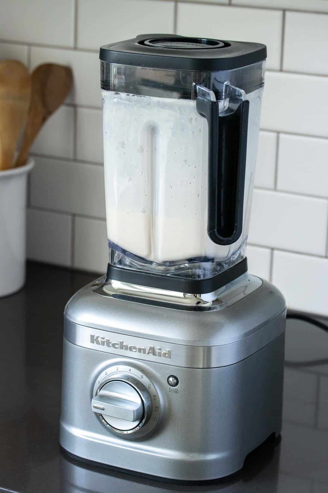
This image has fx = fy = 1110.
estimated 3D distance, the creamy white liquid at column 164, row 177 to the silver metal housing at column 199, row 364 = 6.6 inches
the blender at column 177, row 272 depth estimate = 39.7 inches
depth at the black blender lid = 37.1 inches
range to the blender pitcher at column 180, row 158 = 38.2 inches
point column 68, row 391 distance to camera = 40.2 inches
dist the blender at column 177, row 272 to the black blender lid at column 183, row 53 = 7.8 inches
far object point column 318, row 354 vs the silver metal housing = Point column 318, row 354
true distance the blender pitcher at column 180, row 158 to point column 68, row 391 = 9.4 inches
